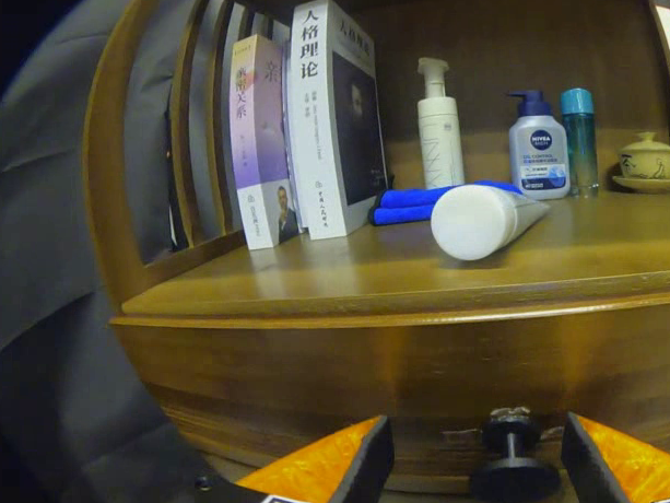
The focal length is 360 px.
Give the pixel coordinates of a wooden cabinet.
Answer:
[114, 191]

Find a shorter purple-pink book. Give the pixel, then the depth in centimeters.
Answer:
[259,143], 30.8 centimeters

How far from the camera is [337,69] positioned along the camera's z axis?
0.296 meters

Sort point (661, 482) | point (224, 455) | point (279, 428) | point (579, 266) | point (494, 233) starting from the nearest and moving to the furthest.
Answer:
point (661, 482) → point (579, 266) → point (494, 233) → point (279, 428) → point (224, 455)

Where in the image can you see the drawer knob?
[513, 459]

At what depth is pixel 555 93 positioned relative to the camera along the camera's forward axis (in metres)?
0.355

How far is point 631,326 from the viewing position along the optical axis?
94mm

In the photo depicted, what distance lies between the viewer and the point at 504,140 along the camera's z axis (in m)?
0.398

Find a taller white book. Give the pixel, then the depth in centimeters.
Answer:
(332, 120), 28.9 centimeters

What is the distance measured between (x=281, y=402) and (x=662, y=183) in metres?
0.412

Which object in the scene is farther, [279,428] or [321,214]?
[321,214]

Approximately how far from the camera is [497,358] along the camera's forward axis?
11.8 centimetres

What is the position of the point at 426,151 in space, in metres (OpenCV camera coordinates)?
(0.087, -0.119, 0.349)

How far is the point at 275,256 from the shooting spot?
0.912ft

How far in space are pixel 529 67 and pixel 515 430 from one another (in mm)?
471

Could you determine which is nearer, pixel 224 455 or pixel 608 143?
pixel 224 455

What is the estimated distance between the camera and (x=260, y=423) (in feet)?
0.591

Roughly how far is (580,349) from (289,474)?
118 millimetres

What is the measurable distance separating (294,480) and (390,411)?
64 millimetres

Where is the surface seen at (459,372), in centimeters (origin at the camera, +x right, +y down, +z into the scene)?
(4.6, 5.4, 12.5)

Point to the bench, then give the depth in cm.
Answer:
(649, 256), 11.2 cm

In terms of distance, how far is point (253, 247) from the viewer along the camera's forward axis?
0.333 meters
